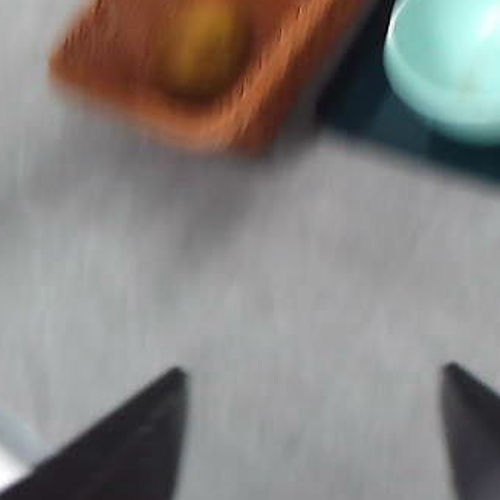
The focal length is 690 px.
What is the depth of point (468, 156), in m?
0.395
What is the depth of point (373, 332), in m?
0.367
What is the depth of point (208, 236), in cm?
44.1
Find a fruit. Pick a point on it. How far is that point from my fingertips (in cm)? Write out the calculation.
Where the fingertips would meet: at (315, 388), depth ≈ 12.3 cm
Fruit: at (204, 40), depth ≈ 46.0 cm
Ahead = object depth - fingertip depth = 46.0 - 12.3 = 33.7 cm
Right of the fingertips ≈ -7.2 cm
Down from the fingertips ≈ -15.1 cm
Straight-line distance = √(ahead² + right² + down²) = √(33.7² + (-7.2)² + (-15.1)²) = 37.6 cm
